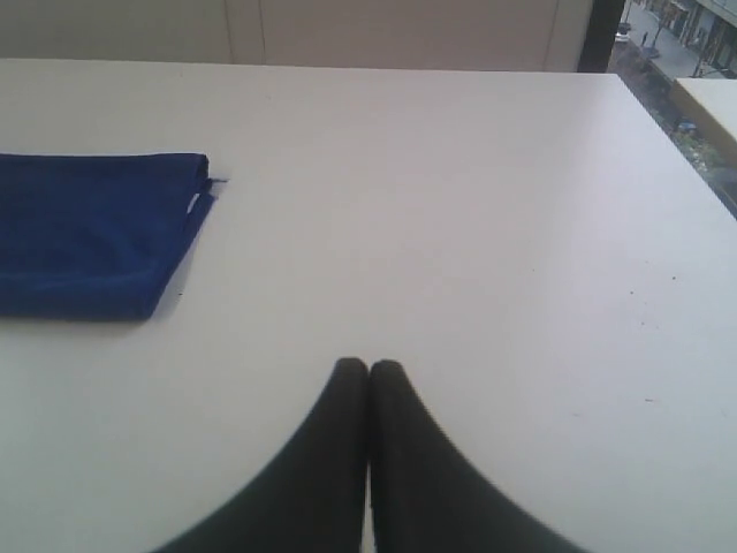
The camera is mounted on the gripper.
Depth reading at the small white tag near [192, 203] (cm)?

approximately 44.1 centimeters

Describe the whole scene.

A dark blue folded cloth lies at the left side of a mostly empty white tabletop with a few small dark marks. Dark gripper fingers reach in from the bottom of the view. Behind the table is a plain pale panel, and part of a more cluttered area shows at the top right.

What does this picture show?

A dark gripper is positioned over a white table with a folded navy cloth on its left side.

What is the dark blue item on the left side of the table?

A folded cloth

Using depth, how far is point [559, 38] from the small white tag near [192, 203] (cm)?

approximately 72.0 centimeters

